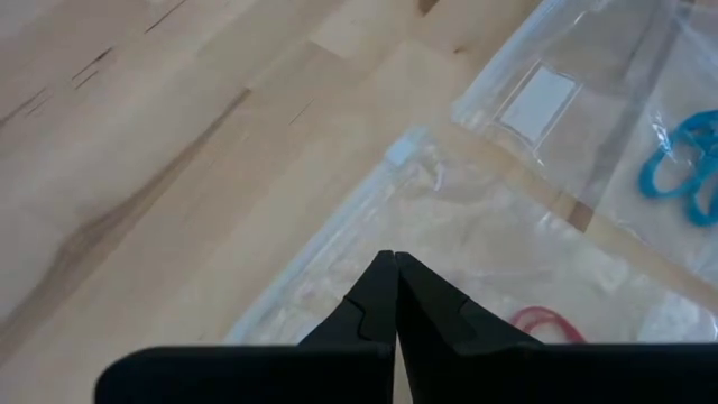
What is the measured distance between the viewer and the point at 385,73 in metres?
0.202

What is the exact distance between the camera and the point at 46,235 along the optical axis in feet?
0.519

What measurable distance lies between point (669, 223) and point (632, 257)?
29mm

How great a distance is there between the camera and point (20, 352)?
0.140 metres

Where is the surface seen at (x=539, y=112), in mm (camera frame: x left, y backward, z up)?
(-96, -196, 50)

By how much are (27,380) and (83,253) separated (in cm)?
5.0

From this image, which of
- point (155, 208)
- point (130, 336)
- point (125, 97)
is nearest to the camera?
point (130, 336)

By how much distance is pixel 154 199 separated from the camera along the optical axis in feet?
0.548

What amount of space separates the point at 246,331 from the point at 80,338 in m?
0.066

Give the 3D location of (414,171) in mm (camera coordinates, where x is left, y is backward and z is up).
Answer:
(-26, -179, 17)

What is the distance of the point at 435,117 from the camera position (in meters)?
0.192

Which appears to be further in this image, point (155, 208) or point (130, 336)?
point (155, 208)

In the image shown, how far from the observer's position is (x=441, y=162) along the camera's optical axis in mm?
181

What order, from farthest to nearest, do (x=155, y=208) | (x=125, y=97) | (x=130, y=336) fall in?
(x=125, y=97) > (x=155, y=208) > (x=130, y=336)

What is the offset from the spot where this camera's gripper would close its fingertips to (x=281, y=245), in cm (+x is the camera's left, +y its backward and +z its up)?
(4.6, -5.1, 0.1)

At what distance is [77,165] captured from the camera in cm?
17.2

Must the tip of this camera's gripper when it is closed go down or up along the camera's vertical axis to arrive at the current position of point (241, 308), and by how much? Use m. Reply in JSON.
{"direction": "down", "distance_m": 0.023}

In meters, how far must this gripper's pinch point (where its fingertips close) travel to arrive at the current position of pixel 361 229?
0.058

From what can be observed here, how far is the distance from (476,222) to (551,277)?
0.040 meters

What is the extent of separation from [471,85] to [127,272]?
0.632ft

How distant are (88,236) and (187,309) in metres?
0.058

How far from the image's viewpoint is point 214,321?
0.482 feet

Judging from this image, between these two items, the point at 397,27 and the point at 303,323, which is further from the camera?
the point at 397,27

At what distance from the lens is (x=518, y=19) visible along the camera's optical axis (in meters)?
0.223

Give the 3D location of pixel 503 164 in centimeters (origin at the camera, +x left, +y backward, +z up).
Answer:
(-7.1, -18.3, 2.1)

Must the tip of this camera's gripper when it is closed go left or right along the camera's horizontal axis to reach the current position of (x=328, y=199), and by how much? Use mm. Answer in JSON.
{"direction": "left", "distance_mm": 26}

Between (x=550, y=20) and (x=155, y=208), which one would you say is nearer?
(x=155, y=208)
